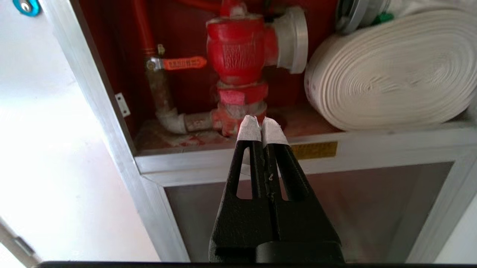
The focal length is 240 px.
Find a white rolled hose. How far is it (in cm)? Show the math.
Position in the image: (387, 75)
Endpoints: (388, 21), (397, 125)
Span in the image = sqrt((397 - 388)^2 + (125 - 21)^2) = 104 px
True span: about 18.0 cm
Depth = focal length * true span / span in the image = 240 * 18.0 / 104 = 41.5 cm
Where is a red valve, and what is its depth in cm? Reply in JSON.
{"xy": [238, 48], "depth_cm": 37.0}
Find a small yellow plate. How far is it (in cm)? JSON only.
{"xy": [315, 150], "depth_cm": 42.2}
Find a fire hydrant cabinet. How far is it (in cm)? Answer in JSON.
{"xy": [112, 123], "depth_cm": 39.1}
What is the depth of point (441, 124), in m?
0.416
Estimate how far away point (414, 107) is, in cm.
42.2
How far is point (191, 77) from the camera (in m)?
0.523
